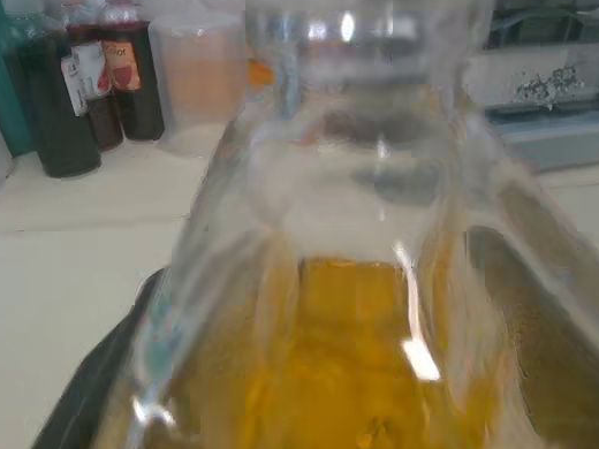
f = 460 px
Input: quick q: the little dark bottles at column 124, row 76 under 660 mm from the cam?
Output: Yes
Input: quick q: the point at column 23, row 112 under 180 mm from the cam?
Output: No
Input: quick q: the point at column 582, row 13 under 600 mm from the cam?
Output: Yes
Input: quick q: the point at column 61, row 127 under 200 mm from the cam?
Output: No
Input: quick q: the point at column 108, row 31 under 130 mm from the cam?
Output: No
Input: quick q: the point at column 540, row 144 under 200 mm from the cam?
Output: No
